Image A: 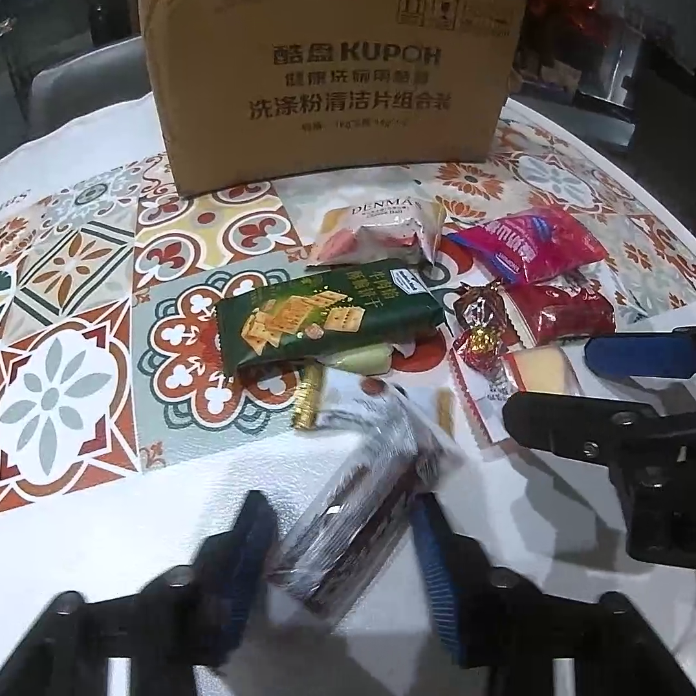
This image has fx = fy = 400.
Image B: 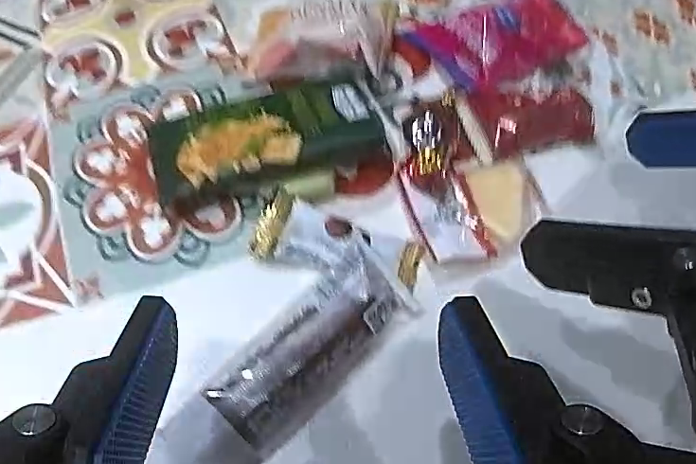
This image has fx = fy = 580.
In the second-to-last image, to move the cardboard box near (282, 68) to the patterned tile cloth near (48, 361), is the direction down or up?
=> down
